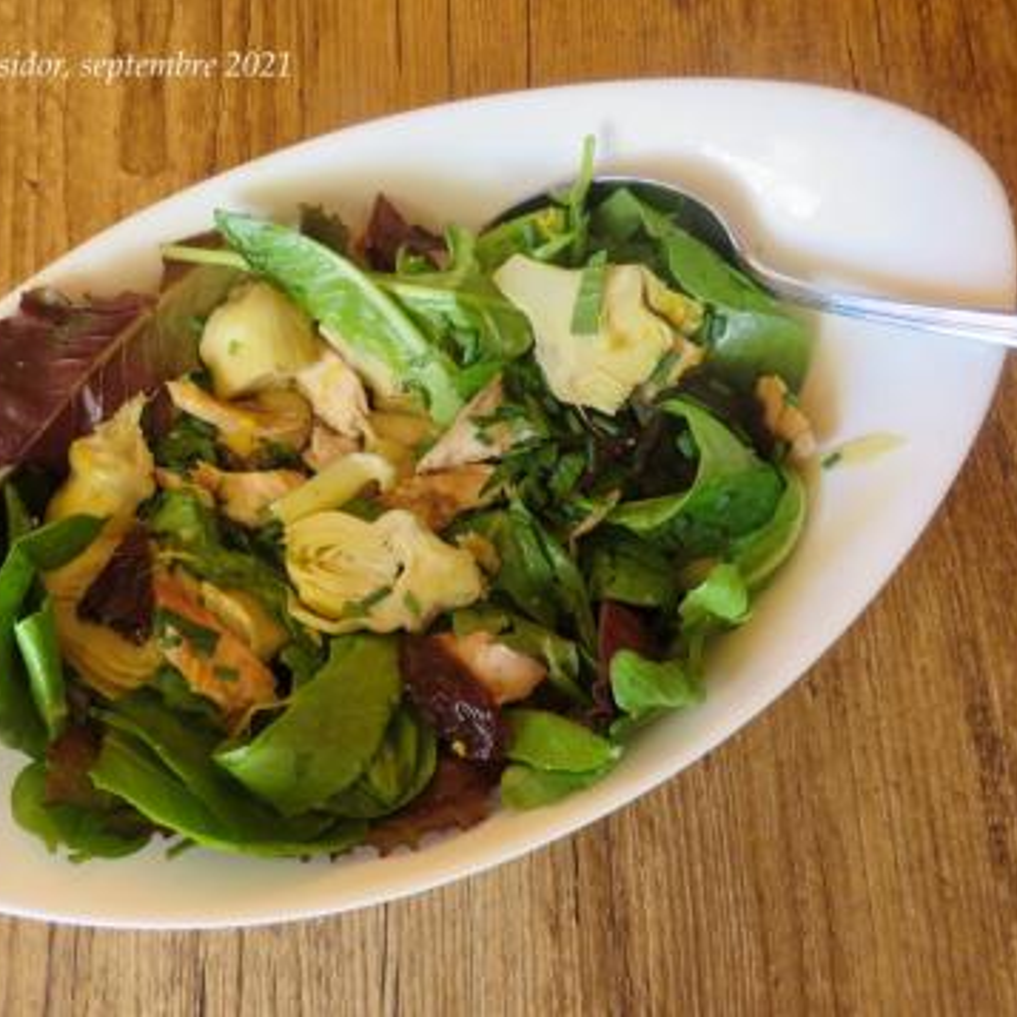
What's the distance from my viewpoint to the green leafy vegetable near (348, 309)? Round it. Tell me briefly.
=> Depth: 56 cm.
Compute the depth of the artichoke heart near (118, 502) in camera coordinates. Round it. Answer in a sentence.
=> Its depth is about 55 cm.
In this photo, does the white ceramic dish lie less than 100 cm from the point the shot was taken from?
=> yes
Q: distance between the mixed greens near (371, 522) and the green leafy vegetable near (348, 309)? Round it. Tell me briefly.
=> 6 cm
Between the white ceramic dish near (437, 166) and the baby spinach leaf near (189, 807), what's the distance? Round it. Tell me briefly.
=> Looks like 18 cm.
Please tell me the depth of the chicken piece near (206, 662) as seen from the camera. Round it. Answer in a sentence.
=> I'd estimate 54 cm.
